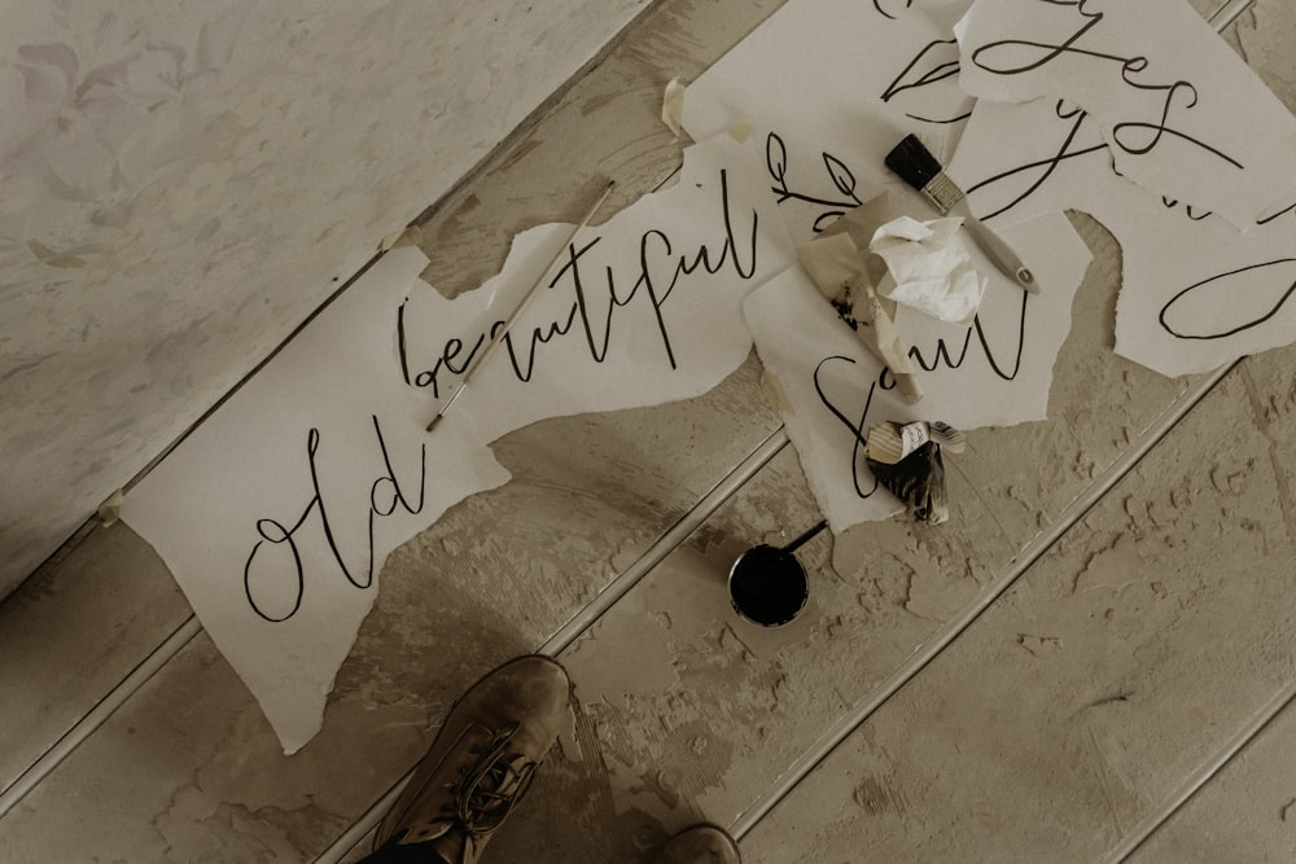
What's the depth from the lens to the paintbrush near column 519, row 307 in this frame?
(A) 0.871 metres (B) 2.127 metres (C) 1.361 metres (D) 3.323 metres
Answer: (A) 0.871 metres
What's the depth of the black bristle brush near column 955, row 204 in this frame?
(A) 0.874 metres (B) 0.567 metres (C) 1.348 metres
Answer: (A) 0.874 metres
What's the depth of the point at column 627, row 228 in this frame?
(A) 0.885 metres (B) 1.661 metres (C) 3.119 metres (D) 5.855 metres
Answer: (A) 0.885 metres
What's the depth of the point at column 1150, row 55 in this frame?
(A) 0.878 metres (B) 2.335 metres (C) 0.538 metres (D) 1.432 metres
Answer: (A) 0.878 metres
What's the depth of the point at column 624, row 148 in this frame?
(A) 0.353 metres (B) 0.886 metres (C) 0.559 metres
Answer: (B) 0.886 metres
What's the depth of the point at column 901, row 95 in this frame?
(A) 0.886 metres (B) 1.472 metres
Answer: (A) 0.886 metres
